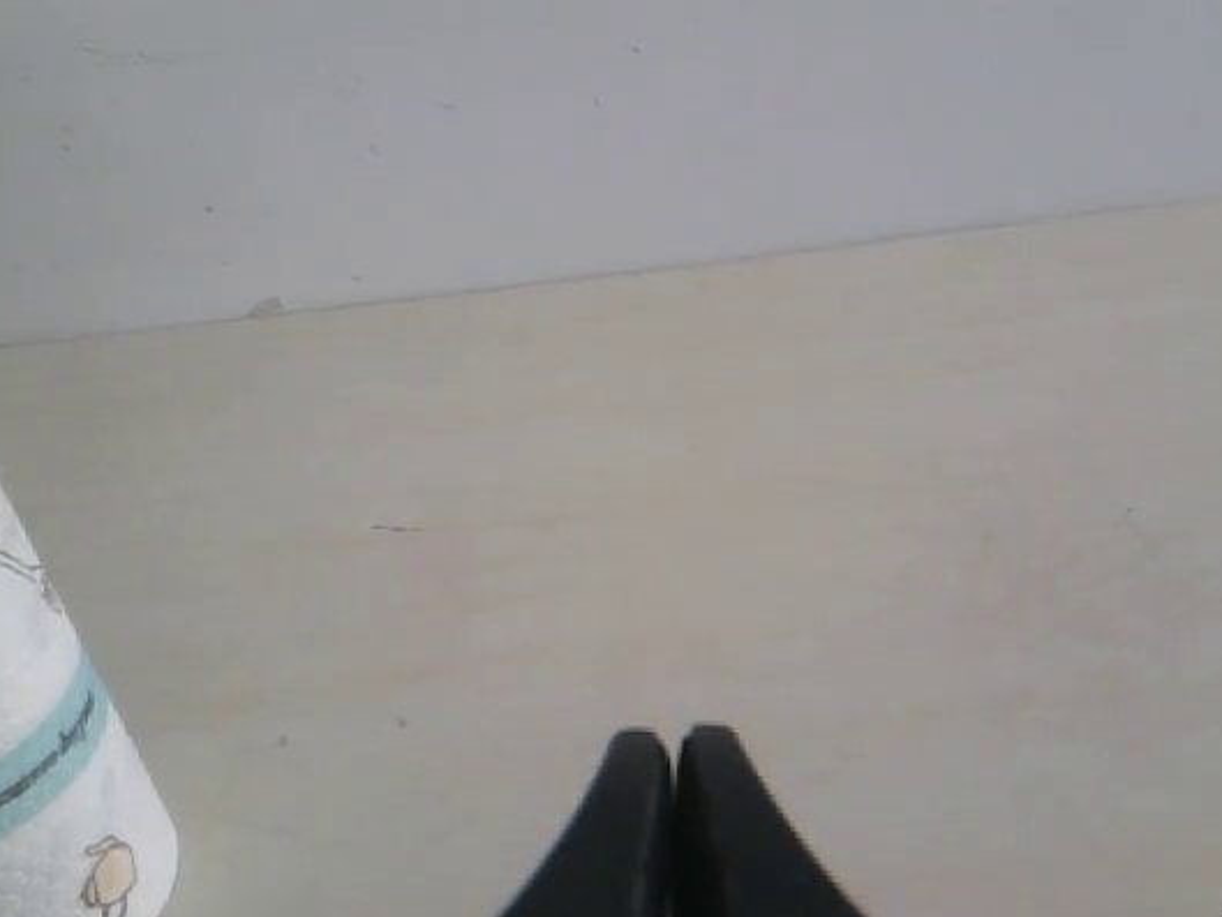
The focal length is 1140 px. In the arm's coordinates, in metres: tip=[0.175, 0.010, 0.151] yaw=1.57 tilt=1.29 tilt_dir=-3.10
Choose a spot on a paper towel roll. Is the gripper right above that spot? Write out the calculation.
Paper towel roll: pixel (61, 837)
Going straight down, the gripper lands: below the image
Error right in the image ≈ -0.174 m
Error up in the image ≈ 0.110 m
Image right, in the arm's axes = (cos(yaw), sin(yaw)) = (cos(1.57), sin(1.57)) = (0.001, 1.000)
Image up, in the arm's axes = (-sin(yaw), cos(yaw)) = (-1.000, 0.001)
Move = error right * image right + error up * image up = -0.174 * (0.001, 1.000) + 0.110 * (-1.000, 0.001) = (-0.110, -0.174) m
Goal = tip + move = (0.175, 0.010) + (-0.110, -0.174) = (0.065, -0.164) m
Distance to move = sqrt((-0.110)^2 + (-0.174)^2) = 0.206 m
Lined up (within 0.02 m)? 0.206 >= 0.02, so no
